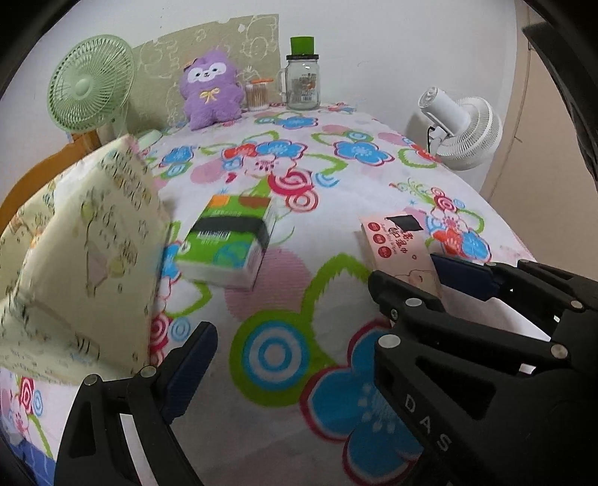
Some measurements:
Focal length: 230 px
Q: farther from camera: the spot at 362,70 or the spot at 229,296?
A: spot at 362,70
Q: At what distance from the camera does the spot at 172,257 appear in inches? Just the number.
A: 6.6
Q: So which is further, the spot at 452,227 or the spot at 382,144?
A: spot at 382,144
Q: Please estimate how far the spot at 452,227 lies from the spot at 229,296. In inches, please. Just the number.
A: 7.9
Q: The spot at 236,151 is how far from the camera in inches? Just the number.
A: 11.6
